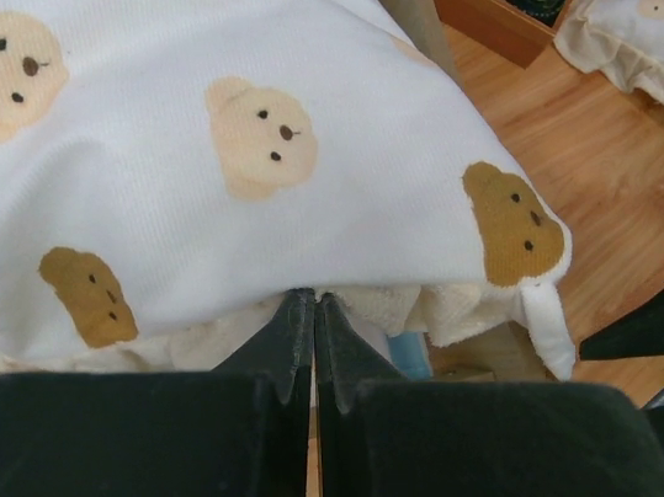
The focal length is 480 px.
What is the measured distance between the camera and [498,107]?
1.489 ft

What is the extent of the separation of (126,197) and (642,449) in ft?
0.375

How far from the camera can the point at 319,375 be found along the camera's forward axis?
3.27 inches

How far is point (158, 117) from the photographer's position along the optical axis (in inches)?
4.73

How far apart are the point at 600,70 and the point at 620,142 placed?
7.9cm

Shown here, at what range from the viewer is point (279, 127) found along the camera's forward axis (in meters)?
0.126

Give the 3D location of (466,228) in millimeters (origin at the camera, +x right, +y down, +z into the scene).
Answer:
(35, -5, 128)

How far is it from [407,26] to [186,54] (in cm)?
20.7

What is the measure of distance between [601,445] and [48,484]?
3.6 cm

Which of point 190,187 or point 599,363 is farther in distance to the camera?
point 599,363

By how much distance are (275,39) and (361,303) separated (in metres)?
0.078

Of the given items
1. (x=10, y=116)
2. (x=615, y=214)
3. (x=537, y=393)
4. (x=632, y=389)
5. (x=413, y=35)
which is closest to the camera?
(x=537, y=393)

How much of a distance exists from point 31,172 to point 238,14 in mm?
70

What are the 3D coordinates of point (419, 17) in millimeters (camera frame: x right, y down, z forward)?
(52, -137, 282)

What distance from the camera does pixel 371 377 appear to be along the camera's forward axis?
8.2cm

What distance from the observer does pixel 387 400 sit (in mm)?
34

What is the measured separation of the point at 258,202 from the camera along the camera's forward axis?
123 millimetres

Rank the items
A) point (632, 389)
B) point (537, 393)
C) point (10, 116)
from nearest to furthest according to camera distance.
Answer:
1. point (537, 393)
2. point (10, 116)
3. point (632, 389)

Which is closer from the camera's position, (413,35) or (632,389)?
(413,35)

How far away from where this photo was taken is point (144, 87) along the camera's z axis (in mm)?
122

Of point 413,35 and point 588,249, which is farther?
point 588,249

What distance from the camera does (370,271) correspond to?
0.420 ft

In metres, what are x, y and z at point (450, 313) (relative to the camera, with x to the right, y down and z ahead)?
(0.033, 0.018, 0.136)
